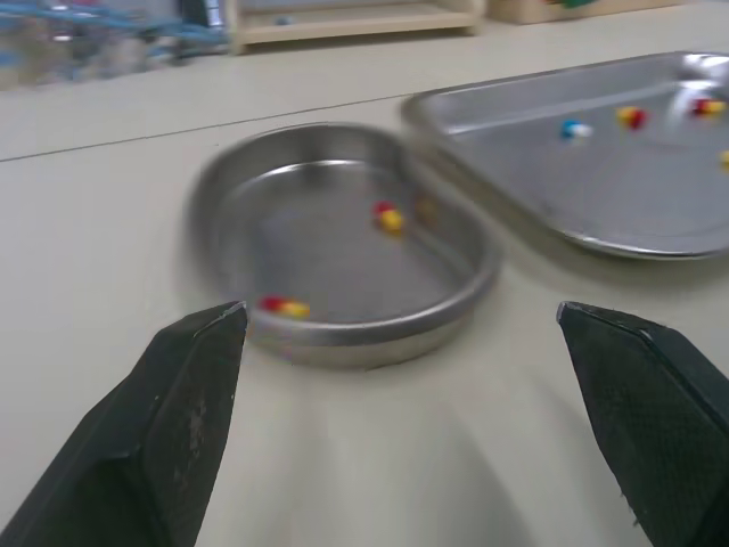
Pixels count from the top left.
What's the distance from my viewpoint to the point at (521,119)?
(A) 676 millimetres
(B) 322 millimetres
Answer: (B)
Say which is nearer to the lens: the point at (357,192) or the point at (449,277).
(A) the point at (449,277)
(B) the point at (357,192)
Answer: (A)
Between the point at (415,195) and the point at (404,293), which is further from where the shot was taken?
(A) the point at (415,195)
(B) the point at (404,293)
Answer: (A)
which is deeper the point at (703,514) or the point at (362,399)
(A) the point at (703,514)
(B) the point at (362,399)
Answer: (B)
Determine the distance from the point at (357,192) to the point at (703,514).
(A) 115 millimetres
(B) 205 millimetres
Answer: (B)
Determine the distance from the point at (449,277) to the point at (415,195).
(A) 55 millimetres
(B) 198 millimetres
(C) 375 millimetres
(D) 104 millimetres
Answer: (A)
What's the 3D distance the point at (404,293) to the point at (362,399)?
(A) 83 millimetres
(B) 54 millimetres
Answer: (B)
